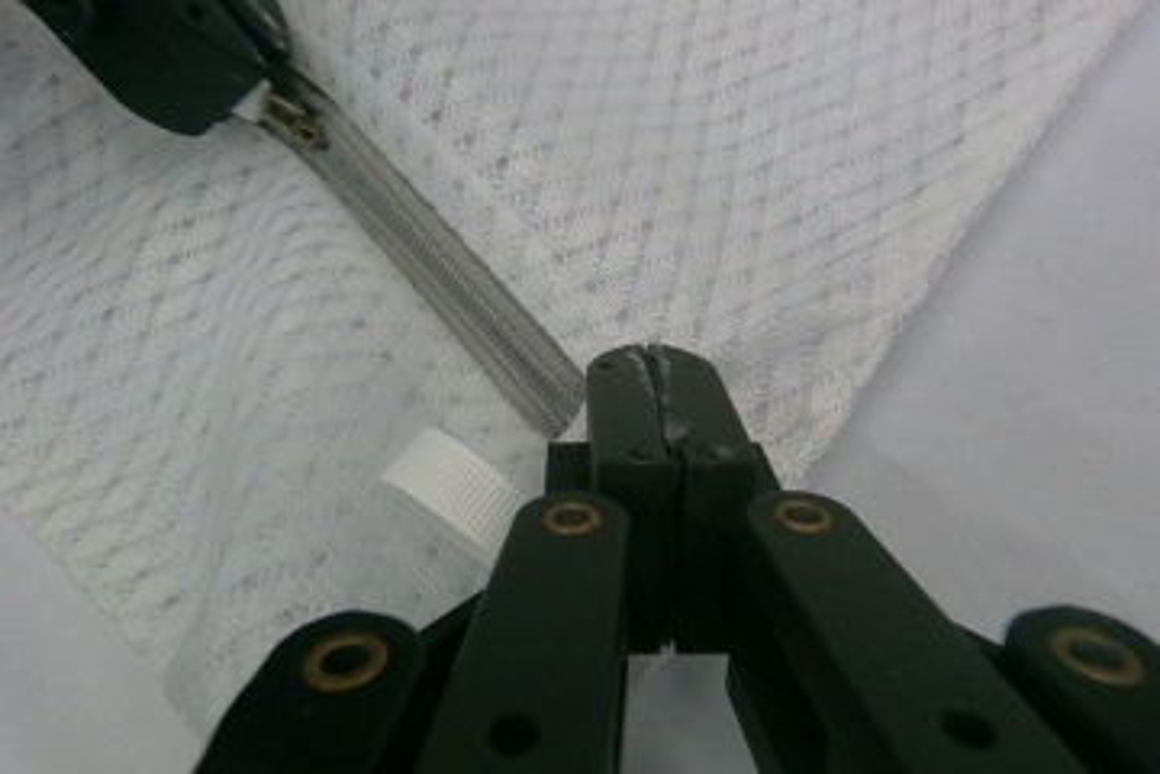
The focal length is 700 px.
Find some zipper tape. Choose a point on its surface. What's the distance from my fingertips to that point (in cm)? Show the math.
Where the fingertips would meet: pixel (660, 427), depth ≈ 11.2 cm
Zipper tape: pixel (443, 266), depth ≈ 11.4 cm
Forward = object depth − fingertip depth = 11.4 − 11.2 = 0.2 cm
Right of the fingertips ≈ -3.5 cm
Down from the fingertips ≈ -2.6 cm
Straight-line distance = √(forward² + right² + down²) = √(0.2² + (-3.5)² + (-2.6)²) = 4.4 cm
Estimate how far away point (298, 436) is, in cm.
10.1
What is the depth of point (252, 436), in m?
0.10
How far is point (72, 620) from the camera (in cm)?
11.5
